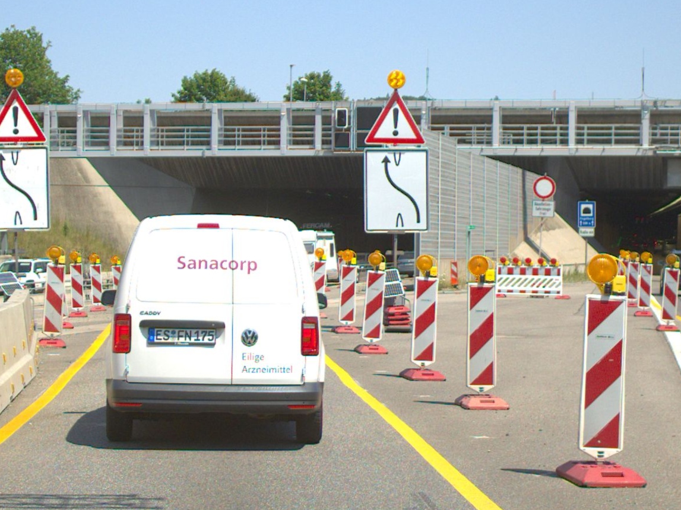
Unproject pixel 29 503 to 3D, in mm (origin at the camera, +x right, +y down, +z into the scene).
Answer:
(-1879, 1496, 12248)

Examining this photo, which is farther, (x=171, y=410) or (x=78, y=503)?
(x=171, y=410)

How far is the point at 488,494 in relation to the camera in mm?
13074

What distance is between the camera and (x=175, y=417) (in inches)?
625

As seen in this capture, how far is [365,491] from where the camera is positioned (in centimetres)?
1320

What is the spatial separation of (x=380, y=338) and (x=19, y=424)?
47.6 ft

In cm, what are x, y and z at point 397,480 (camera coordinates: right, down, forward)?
(39, 153, 1389)

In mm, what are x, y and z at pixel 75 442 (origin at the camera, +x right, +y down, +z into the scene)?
(-2090, 1472, 15961)

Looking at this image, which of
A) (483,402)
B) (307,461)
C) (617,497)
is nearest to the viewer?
(617,497)

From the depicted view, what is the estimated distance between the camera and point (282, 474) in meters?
14.0

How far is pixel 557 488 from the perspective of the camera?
13519 millimetres

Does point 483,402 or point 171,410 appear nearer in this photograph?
point 171,410

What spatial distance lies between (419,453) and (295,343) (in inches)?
51.5

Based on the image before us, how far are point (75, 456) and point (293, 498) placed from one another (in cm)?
295

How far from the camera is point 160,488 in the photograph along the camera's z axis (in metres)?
13.1

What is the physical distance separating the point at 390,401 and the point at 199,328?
5857mm

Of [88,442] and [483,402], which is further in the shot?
[483,402]

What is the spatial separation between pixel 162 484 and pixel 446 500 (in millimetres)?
1914

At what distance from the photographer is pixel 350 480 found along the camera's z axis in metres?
13.7

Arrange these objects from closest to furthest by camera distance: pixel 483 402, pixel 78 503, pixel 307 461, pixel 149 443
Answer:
pixel 78 503 → pixel 307 461 → pixel 149 443 → pixel 483 402

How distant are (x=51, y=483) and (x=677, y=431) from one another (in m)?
6.93

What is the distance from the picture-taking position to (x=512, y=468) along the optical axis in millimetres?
14560

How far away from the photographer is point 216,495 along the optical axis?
42.0 ft
